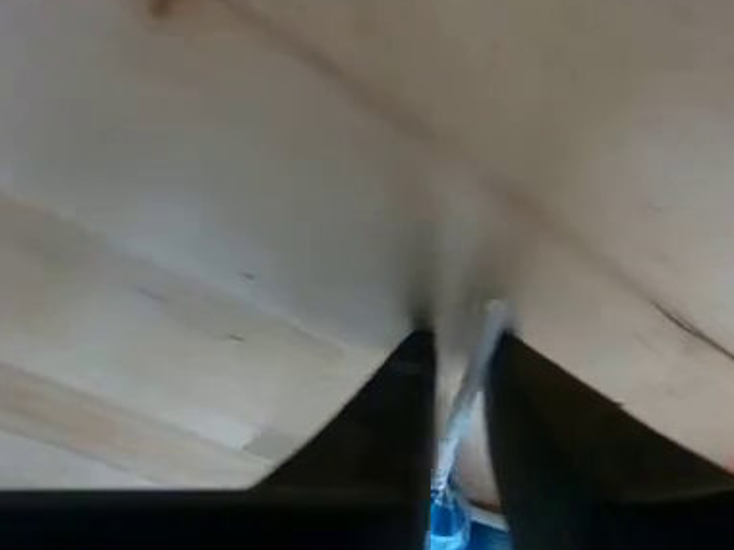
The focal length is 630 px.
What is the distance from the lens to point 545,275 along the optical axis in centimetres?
7.8

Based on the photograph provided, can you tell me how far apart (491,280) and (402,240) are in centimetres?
1.3

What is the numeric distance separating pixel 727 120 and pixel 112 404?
0.097 m

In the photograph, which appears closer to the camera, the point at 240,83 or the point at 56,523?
the point at 56,523

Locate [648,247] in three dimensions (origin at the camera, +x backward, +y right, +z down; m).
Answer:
(-0.073, 0.034, -0.003)

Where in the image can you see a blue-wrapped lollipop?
[445,535]

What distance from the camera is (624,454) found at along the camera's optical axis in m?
0.063

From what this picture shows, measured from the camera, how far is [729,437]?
0.328ft

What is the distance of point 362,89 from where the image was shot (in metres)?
0.062

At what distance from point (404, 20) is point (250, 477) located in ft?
0.302

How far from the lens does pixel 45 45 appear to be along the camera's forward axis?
0.066 m

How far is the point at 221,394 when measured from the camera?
0.101 m

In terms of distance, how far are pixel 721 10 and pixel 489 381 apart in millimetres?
61

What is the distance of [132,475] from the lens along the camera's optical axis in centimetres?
12.4

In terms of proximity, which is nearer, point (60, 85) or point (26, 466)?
point (60, 85)

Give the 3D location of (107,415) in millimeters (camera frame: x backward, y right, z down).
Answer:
(-109, -43, 23)

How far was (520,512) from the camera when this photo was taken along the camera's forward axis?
8.5 cm

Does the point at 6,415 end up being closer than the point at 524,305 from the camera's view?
No
